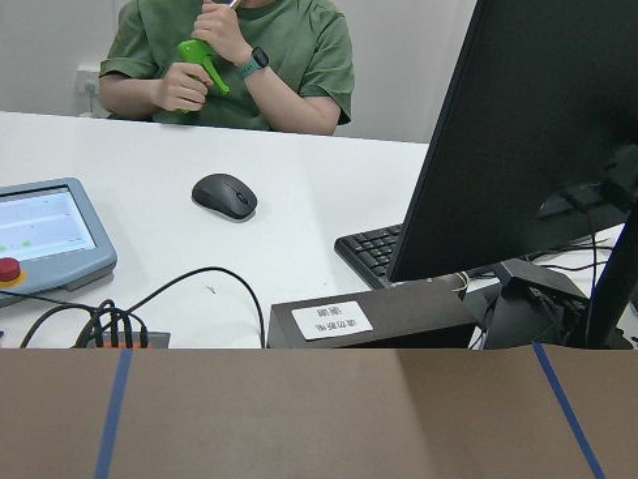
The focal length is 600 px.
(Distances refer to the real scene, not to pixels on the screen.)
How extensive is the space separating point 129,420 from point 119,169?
59.9cm

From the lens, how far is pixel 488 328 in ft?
2.422

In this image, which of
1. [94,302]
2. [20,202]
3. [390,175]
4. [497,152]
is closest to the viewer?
[497,152]

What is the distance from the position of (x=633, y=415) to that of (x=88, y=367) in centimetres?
49.4

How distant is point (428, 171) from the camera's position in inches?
21.03

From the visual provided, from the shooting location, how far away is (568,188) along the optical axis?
65.2 cm

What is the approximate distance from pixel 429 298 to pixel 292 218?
303mm

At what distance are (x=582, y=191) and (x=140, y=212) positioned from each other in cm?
60.3

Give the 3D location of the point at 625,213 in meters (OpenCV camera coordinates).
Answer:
(0.361, -0.031, 0.700)

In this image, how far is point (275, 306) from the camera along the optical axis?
26.12 inches

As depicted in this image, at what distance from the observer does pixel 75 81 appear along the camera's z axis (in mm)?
2272

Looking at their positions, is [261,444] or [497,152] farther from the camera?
[497,152]

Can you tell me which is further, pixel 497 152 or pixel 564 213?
pixel 564 213

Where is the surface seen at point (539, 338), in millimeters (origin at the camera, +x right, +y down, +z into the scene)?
(267, 120, 720)

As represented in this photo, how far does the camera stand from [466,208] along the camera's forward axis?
589 mm

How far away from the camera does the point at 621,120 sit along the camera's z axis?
24.39 inches

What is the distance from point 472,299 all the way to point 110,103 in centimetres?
83.1

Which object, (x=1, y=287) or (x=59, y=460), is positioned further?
(x=1, y=287)

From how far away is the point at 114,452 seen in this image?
452 mm

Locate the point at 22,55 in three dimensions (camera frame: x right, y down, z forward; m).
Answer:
(-1.050, -0.652, 2.198)

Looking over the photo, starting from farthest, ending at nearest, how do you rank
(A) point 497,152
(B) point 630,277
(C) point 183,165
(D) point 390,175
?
(D) point 390,175
(C) point 183,165
(B) point 630,277
(A) point 497,152

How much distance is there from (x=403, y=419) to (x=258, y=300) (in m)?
0.309

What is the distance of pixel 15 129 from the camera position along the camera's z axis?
3.451 ft
